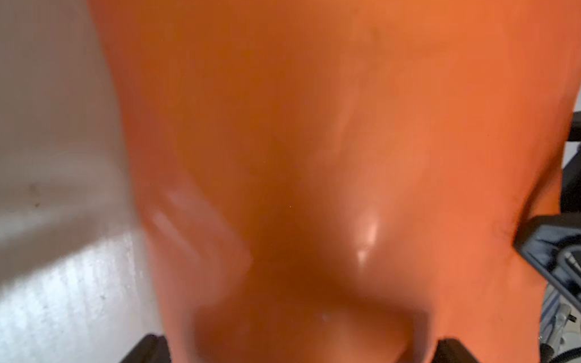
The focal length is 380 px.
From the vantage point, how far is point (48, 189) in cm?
10.6

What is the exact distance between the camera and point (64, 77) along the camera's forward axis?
9.9cm

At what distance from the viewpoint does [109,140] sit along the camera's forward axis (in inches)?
4.39

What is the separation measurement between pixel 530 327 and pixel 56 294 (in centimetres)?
17.5

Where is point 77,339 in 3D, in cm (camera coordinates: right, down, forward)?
(-6.6, 4.5, 12.5)

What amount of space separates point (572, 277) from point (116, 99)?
0.533 ft

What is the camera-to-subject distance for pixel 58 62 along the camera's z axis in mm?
97

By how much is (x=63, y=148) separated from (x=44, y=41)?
0.03 meters

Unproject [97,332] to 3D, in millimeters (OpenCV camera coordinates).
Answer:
(-62, 45, 128)

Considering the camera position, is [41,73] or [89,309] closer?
[41,73]

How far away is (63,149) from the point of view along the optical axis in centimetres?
10.5

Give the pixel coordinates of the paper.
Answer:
[348,42]

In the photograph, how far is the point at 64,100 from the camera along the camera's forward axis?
0.10 metres

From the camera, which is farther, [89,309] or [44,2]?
[89,309]

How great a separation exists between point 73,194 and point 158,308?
0.05m

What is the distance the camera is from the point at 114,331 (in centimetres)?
13.2

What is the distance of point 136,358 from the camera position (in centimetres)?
8.7
